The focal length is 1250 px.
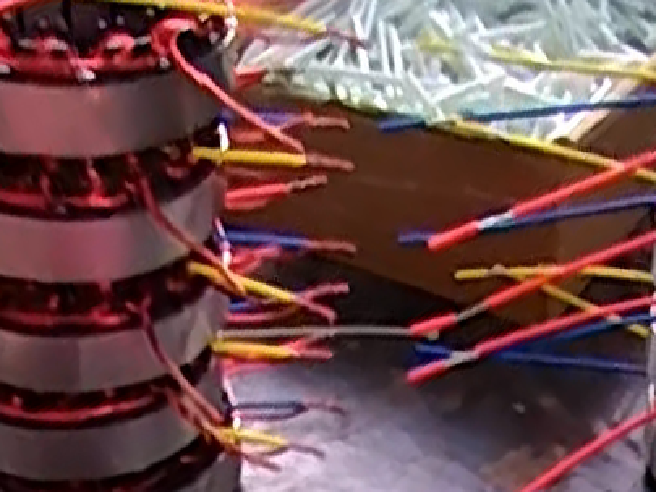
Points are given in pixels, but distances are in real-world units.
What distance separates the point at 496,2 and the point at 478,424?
316 millimetres

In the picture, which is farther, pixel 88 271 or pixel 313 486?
pixel 313 486

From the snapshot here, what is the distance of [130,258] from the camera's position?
0.36 meters

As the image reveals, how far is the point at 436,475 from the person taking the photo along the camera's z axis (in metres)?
0.46

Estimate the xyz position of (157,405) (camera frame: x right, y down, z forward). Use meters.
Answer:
(-0.052, 0.049, 0.392)

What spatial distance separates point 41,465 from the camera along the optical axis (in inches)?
15.58

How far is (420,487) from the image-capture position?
45.4 cm

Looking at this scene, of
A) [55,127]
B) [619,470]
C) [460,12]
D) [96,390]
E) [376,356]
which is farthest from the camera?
[460,12]

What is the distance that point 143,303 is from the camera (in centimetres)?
36.8

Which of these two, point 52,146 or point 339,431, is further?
point 339,431

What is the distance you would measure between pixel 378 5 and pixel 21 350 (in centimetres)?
41.0

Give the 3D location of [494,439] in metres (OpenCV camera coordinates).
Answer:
(0.064, 0.074, 0.476)

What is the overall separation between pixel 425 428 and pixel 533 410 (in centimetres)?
4.5

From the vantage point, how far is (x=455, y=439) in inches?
18.79

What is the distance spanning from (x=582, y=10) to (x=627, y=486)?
0.34 m

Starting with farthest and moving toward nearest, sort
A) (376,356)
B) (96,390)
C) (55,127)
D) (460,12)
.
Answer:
(460,12), (376,356), (96,390), (55,127)

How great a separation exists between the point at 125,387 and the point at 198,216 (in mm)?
58

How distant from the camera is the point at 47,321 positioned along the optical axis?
362mm

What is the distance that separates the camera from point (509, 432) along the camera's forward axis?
1.580ft

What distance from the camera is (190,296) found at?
0.38 m

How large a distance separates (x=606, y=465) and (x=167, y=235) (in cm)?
19.6

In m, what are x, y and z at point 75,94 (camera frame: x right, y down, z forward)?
(-0.064, -0.039, 0.329)

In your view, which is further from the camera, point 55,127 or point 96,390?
point 96,390
